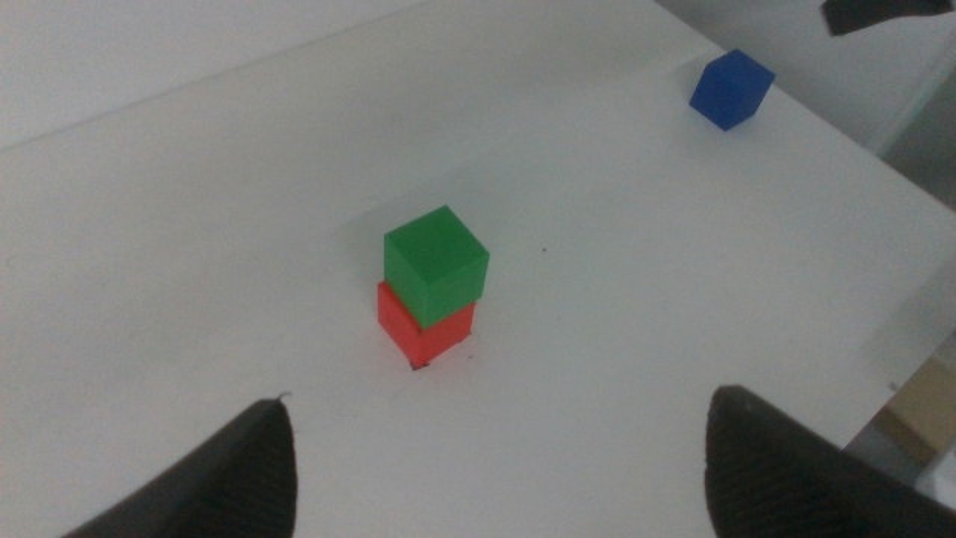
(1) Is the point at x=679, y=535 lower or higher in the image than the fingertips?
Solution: Lower.
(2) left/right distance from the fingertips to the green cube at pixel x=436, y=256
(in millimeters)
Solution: Left by 29 mm.
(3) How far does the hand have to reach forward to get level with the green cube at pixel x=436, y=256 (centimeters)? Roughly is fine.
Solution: 30 cm.
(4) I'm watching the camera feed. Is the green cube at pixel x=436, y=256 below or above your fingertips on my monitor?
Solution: Above.
